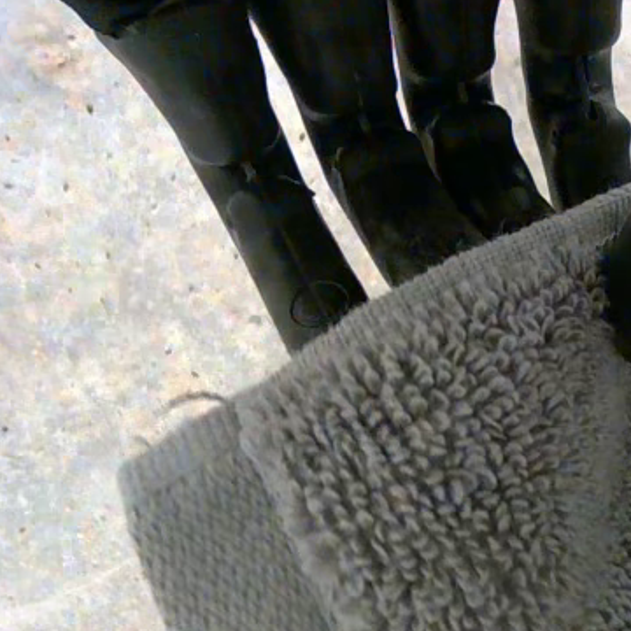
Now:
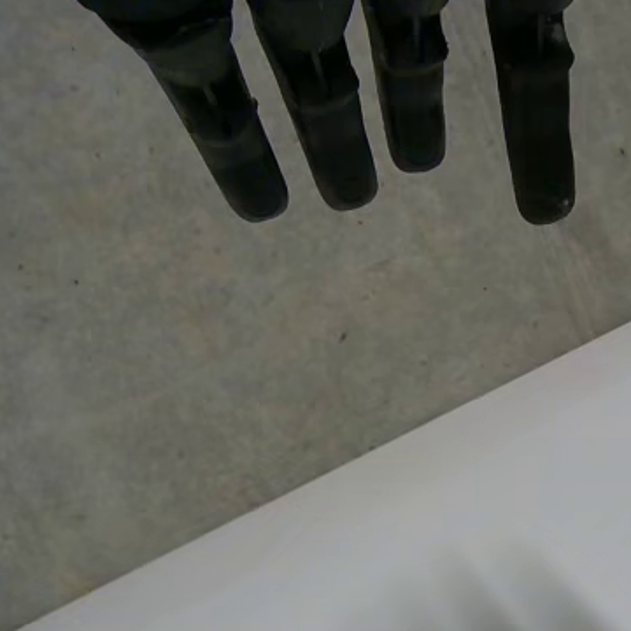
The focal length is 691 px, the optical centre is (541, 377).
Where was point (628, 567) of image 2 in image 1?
out of view
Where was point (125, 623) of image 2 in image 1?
out of view
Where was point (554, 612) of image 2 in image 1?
out of view
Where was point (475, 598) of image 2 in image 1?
out of view
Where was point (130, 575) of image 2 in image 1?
out of view
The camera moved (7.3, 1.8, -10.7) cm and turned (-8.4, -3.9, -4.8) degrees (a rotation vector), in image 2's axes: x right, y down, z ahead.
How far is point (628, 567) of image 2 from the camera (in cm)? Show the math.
Same point in image 1: out of view, so can't triangulate
Depth by eye ≈ 31.6 cm
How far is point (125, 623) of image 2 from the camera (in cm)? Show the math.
Same point in image 1: out of view, so can't triangulate
Depth by eye ≈ 45.8 cm
